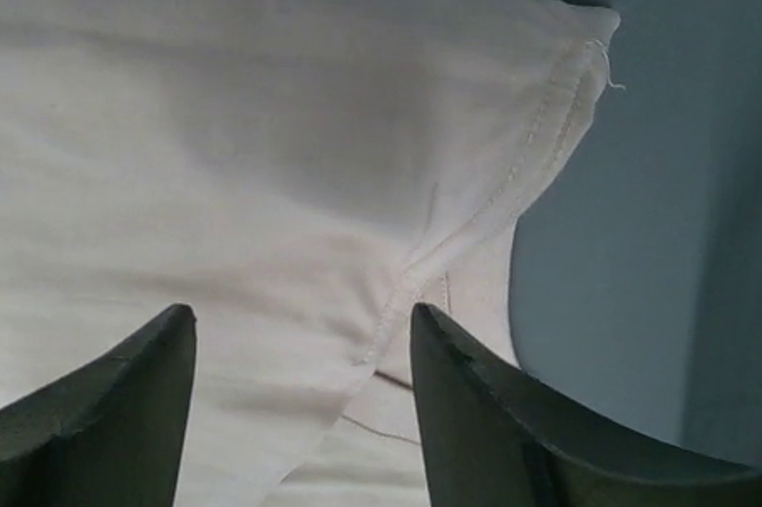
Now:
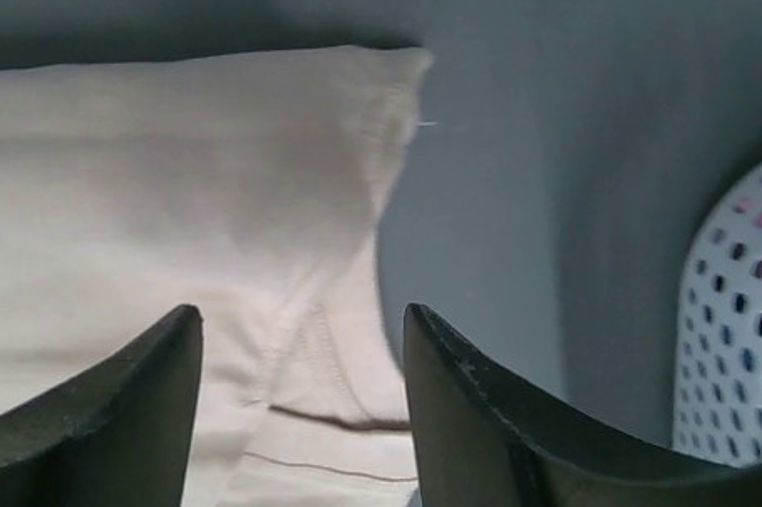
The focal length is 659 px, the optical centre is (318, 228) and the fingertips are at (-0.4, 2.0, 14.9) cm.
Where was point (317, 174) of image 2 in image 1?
[484, 126]
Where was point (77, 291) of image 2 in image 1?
[209, 218]
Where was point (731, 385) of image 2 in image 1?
out of view
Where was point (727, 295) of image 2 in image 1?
out of view
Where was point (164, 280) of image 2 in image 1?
[297, 219]
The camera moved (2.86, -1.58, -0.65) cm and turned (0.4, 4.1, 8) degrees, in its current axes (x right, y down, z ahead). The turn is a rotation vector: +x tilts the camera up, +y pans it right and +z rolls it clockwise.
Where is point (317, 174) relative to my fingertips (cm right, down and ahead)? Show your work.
Same point in image 1: (484, 126)
Lens distortion: small
Without the rotation = (484, 126) rotated by (-0.4, -4.1, -8) degrees = (420, 114)
Parallax in x = 420 - 317 = 103 px
Pixels from centre = 420 - 318 = 102 px
Depth = (focal length · move right - pixels from centre · move ahead) / parallax = (659 · 2.86 - 102 · (-0.65)) / 103 = (1884.74 - (-66.3)) / 103 = 1951.04 / 103 = 18.9 cm
Right of the camera = (x - centre x) · depth / focal length = (317 - 318) · 18.9 / 659 = 0.0 cm
Down from the camera = (y - centre y) · depth / focal length = (174 - 228) · 18.9 / 659 = -1.5 cm
Offset = (right, down, depth) - fingertips = (0.0, -1.5, 18.9) - (-0.4, 2.0, 14.9) = (0.4, -3.5, 4.0) cm
Would the fingertips close on that exact spot? no
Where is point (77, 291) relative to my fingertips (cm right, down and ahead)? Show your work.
Same point in image 1: (209, 218)
Lens distortion: small
Without the rotation = (209, 218) rotated by (-0.4, -4.1, -8) degrees = (160, 241)
Parallax in x = 160 - 77 = 83 px
Pixels from centre = 160 - 318 = -158 px
Depth = (focal length · move right - pixels from centre · move ahead) / parallax = (659 · 2.86 - (-158) · (-0.65)) / 83 = (1884.74 - 102.7) / 83 = 1782.04 / 83 = 21.5 cm
Right of the camera = (x - centre x) · depth / focal length = (77 - 318) · 21.5 / 659 = -7.9 cm
Down from the camera = (y - centre y) · depth / focal length = (291 - 228) · 21.5 / 659 = 2.1 cm
Offset = (right, down, depth) - fingertips = (-7.9, 2.1, 21.5) - (-0.4, 2.0, 14.9) = (-7.5, 0.1, 6.6) cm
Would the fingertips close on that exact spot? no
